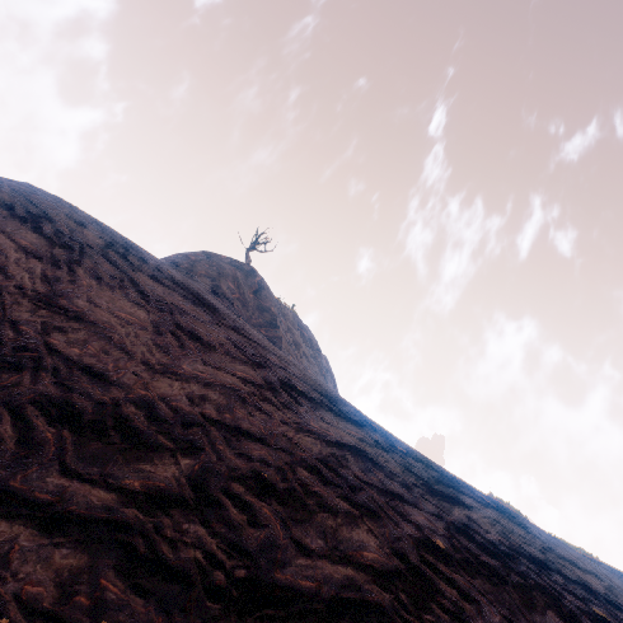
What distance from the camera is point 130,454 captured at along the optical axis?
5.45 m

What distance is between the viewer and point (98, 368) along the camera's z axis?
7.11 metres

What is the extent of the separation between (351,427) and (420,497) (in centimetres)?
248

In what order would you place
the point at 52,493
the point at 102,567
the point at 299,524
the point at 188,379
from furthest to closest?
1. the point at 188,379
2. the point at 299,524
3. the point at 52,493
4. the point at 102,567

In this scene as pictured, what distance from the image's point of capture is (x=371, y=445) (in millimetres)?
9182

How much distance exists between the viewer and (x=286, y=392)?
31.8 feet

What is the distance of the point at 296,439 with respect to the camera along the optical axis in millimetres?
7674

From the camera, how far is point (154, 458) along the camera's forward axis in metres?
5.56

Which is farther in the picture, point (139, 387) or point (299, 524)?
point (139, 387)

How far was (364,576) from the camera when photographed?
4.85m

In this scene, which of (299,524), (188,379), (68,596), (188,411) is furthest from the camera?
(188,379)

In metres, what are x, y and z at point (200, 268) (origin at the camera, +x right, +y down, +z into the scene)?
(-6.62, -2.40, 24.29)

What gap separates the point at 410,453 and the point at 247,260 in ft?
76.0

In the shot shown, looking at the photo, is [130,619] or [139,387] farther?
[139,387]

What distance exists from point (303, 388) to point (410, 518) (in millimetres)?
4583

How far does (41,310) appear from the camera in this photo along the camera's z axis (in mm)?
7895

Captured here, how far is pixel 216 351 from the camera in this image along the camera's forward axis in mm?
10028

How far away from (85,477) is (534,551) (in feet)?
26.8

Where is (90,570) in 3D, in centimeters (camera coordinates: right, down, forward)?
(-204, 240, 352)

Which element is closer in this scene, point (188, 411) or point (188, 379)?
point (188, 411)

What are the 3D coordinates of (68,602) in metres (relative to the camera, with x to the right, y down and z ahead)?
(-2.01, 2.40, 3.11)

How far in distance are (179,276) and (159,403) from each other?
31.5 ft

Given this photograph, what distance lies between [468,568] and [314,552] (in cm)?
272
